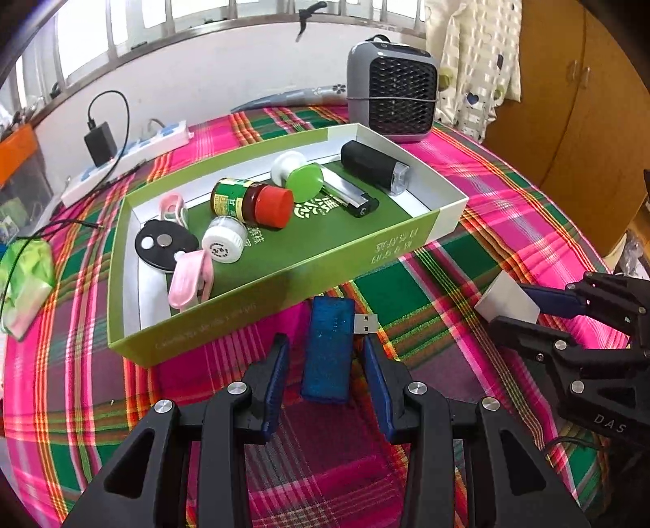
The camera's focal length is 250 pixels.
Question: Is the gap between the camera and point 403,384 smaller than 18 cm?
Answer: Yes

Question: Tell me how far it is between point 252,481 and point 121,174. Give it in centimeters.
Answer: approx 42 cm

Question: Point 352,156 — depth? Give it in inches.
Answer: Somewhere near 8 in.

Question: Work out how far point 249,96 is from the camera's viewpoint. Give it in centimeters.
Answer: The depth is 46 cm.

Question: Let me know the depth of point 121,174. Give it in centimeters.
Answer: I'd estimate 27 cm.

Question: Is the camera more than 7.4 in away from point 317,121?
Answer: Yes

